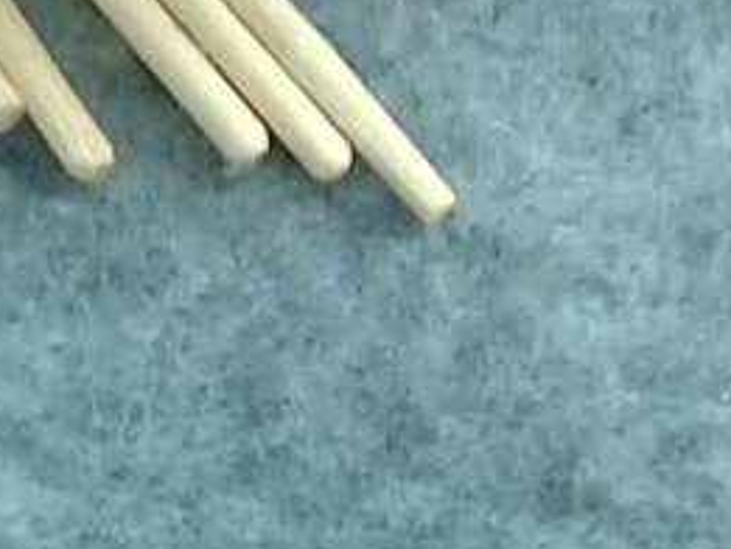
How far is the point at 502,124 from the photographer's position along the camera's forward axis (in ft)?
0.492

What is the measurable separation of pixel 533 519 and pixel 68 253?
0.060m

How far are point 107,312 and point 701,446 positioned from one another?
6.8 cm

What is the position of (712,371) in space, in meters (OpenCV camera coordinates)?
(0.039, 0.011, 0.141)

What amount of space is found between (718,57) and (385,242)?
0.046 m

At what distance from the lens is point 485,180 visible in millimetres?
148

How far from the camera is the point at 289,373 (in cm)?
14.2

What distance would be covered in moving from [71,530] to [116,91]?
5.1 centimetres

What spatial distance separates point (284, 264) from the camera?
0.145 metres

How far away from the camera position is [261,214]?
147 mm

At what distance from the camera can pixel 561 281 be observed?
0.474 ft

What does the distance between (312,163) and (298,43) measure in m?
0.014

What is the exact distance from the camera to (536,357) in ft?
0.465

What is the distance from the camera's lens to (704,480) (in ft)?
0.451

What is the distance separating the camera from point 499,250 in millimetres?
146

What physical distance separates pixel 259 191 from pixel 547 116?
0.035 meters

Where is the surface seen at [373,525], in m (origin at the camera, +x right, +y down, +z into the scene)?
(0.001, 0.027, 0.137)

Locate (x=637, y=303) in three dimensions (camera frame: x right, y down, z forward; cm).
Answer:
(3.1, 0.3, 14.4)
